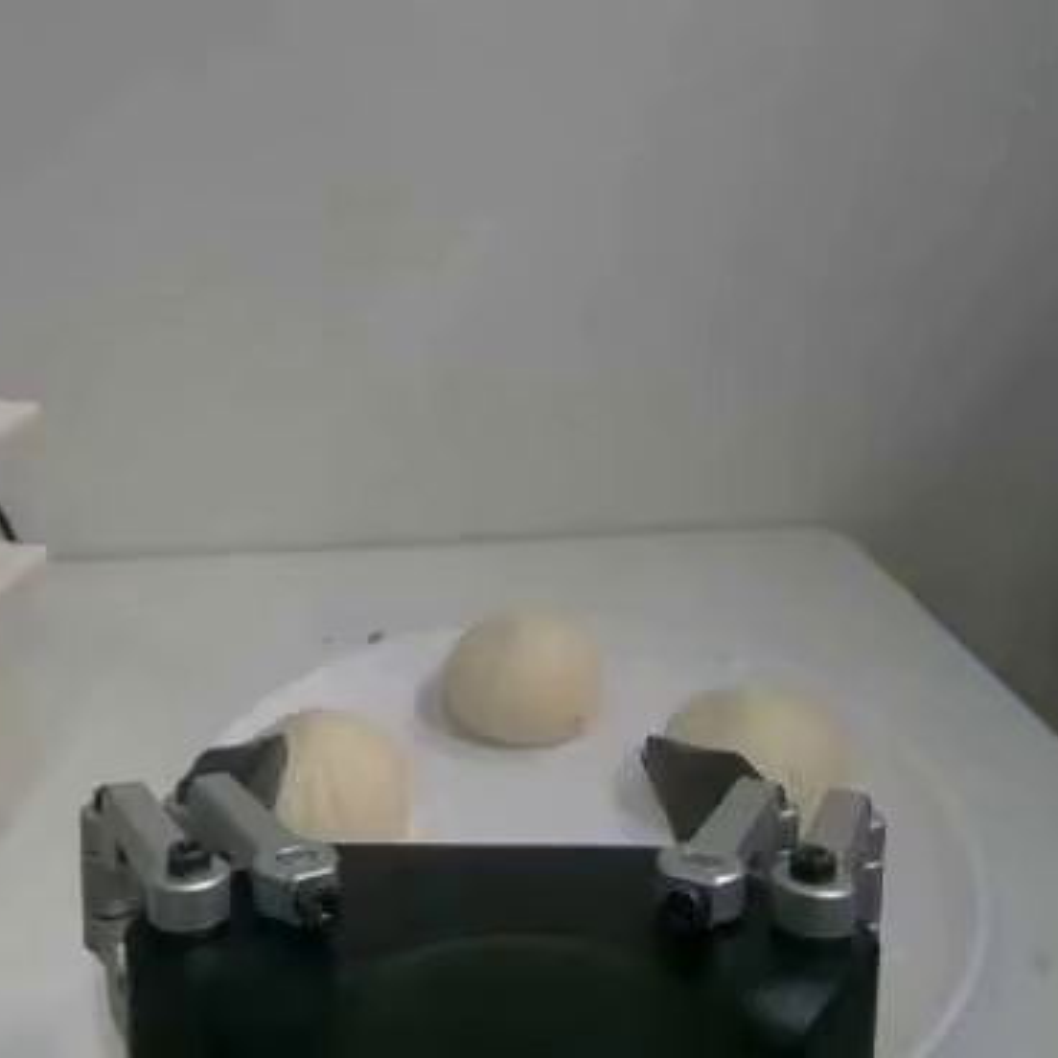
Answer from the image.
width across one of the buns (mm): 81
